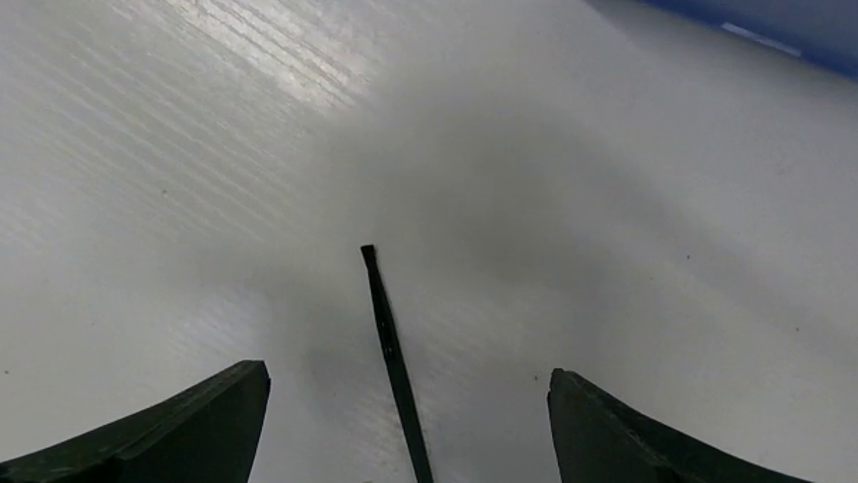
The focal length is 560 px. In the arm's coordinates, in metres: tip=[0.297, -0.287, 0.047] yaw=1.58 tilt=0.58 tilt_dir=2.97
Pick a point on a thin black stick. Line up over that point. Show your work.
Thin black stick: pixel (390, 343)
Spot straight below the gripper: (395, 332)
Gap right in the picture ≈ -0.002 m
Gap up in the picture ≈ -0.004 m
Picture right, in the arm's axes = (cos(yaw), sin(yaw)) = (cos(1.58), sin(1.58)) = (-0.009, 1.000)
Picture up, in the arm's axes = (-sin(yaw), cos(yaw)) = (-1.000, -0.009)
Move = gap right × picture right + gap up × picture up = -0.002 × (-0.009, 1.000) + (-0.004) × (-1.000, -0.009) = (0.004, -0.002) m
New position = tip + move = (0.297, -0.287) + (0.004, -0.002) = (0.301, -0.289) m
Length of the move = √(0.004² + (-0.002)²) = 0.004 m
Lined up before the move (within 0.02 m)? 0.004 < 0.02, so yes
